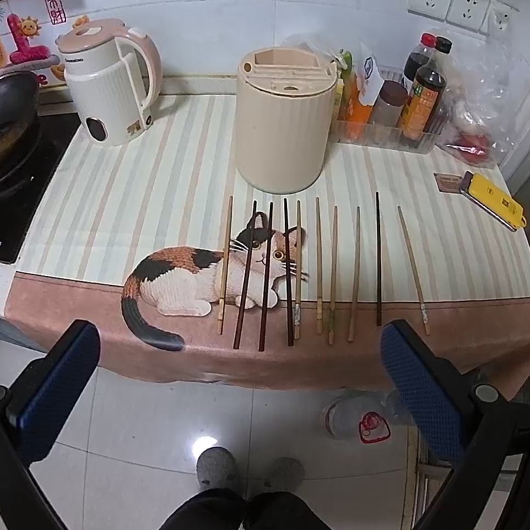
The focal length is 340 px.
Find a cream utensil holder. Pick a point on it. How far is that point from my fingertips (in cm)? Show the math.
Where the fingertips would meet: at (238, 309), depth ≈ 13.1 cm
Cream utensil holder: at (284, 86), depth ≈ 40.6 cm
Ahead = object depth − fingertip depth = 40.6 − 13.1 = 27.5 cm
Right of the fingertips ≈ 5.9 cm
Down from the fingertips ≈ -20.8 cm
Distance = √(ahead² + right² + down²) = √(27.5² + 5.9² + (-20.8)²) = 35.0 cm
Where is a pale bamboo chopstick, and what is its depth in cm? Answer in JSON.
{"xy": [223, 292], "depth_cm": 45.3}
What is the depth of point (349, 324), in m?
0.428
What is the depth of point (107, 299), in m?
0.445
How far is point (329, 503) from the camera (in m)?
0.796
